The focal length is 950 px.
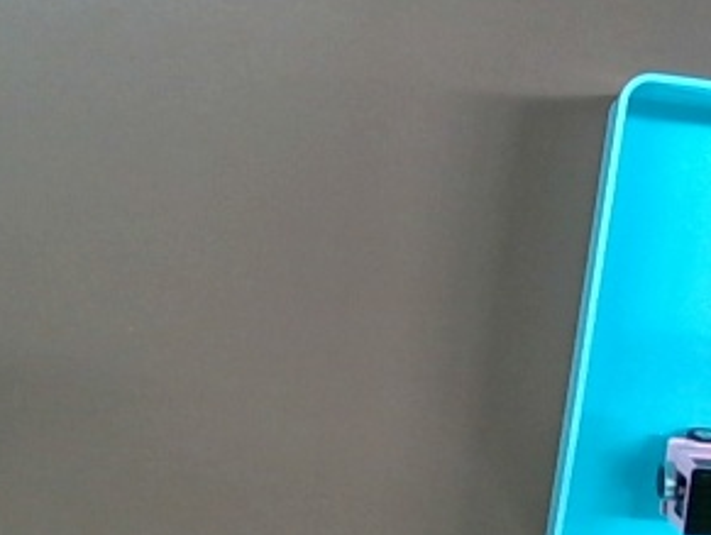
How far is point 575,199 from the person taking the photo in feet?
1.698

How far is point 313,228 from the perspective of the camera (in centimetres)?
54.0

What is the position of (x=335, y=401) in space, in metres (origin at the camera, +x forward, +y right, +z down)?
(0.556, -0.010, 0.078)

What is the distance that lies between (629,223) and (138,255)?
0.912 ft

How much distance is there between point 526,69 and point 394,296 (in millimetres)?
147

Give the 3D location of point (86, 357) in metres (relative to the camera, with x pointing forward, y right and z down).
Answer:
(0.571, -0.152, 0.052)

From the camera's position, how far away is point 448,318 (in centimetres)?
53.9

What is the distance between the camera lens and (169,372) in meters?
0.566

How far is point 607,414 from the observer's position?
53.9 cm

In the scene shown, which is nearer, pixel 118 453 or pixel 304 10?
pixel 304 10

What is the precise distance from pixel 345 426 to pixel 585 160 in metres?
0.206

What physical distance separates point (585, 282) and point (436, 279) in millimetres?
85

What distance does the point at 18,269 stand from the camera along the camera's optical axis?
0.567m

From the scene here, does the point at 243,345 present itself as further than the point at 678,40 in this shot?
Yes

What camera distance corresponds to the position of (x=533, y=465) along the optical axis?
0.547 m

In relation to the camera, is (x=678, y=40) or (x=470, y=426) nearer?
(x=678, y=40)

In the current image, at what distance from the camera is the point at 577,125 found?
0.510 meters

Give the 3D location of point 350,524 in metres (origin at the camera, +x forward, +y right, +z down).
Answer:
(0.568, -0.001, 0.152)

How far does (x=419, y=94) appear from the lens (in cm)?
51.9

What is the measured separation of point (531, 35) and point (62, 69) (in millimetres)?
258

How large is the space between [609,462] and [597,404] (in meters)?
0.037
